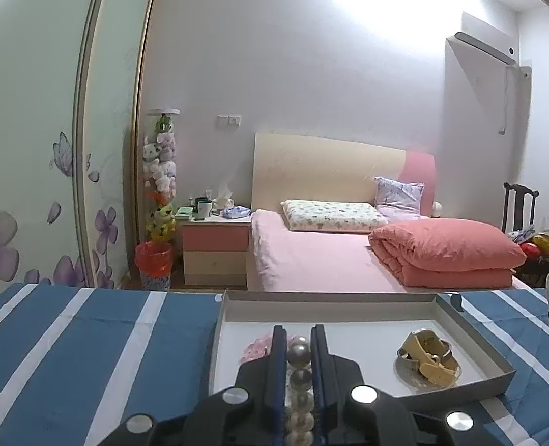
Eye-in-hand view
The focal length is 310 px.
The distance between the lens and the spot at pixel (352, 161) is 225.2 centimeters.
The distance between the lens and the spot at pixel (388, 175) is 229.2 centimeters.
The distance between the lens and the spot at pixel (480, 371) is 28.7 centimeters.
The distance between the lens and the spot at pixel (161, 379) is 27.7 centimeters.
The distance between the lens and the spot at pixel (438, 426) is 5.8 centimeters.
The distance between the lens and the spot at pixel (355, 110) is 223.5 centimeters.
